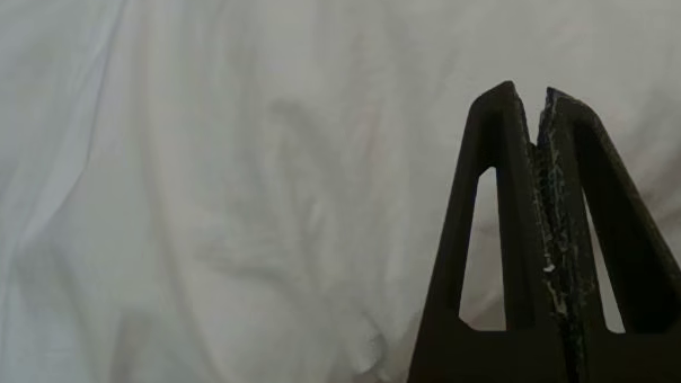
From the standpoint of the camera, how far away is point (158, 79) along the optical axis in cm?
32.1

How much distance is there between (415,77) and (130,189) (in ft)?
0.39

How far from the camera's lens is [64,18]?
1.204 ft

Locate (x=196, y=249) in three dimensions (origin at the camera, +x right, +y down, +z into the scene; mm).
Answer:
(-52, 22, 296)

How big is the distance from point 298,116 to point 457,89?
0.06 meters

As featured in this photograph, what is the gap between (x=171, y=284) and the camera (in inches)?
11.60

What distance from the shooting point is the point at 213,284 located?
293 millimetres

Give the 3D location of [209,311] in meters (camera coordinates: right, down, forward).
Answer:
(-0.047, 0.045, 0.291)

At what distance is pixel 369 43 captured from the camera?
0.966ft

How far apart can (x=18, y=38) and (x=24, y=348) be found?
0.15m

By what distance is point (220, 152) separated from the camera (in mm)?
303

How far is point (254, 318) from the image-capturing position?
0.29 m

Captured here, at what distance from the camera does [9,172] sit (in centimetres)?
34.5

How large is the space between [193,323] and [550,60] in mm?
169

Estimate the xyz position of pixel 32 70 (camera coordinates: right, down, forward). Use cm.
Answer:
(-13.6, -5.6, 36.0)

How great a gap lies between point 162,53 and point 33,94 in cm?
6.8

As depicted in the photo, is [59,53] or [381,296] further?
[59,53]

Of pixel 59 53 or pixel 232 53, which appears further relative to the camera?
pixel 59 53

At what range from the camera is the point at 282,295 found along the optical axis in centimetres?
29.1

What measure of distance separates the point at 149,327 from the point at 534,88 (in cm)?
17.0

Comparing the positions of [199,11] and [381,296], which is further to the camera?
[199,11]
